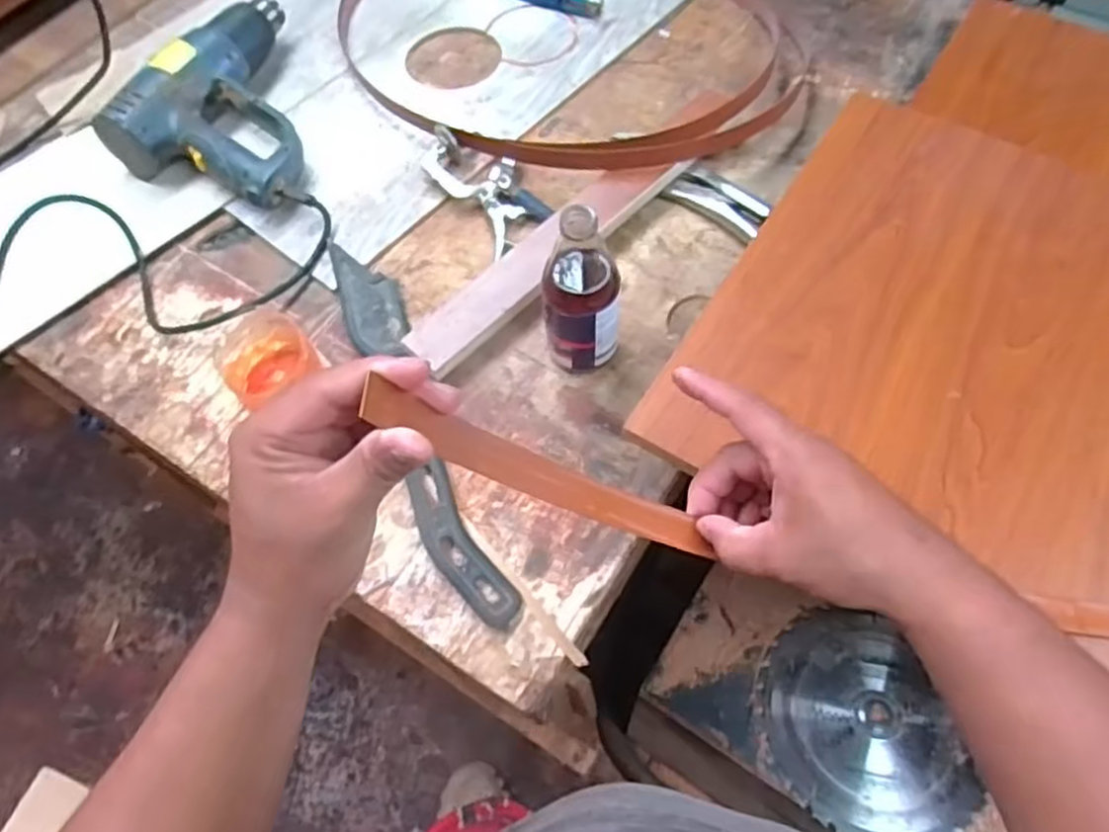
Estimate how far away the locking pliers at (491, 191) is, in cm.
74.5
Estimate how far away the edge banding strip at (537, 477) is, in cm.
35.8
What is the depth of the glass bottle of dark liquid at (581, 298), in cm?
59.0
